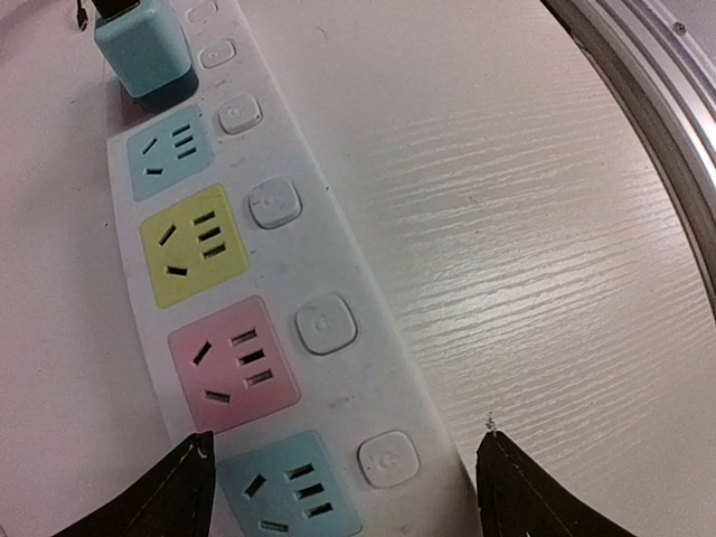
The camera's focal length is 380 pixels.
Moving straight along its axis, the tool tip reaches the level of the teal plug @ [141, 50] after 3 inches.
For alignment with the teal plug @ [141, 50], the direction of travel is left.
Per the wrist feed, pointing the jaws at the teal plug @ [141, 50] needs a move up.
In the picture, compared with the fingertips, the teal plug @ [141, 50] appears higher.
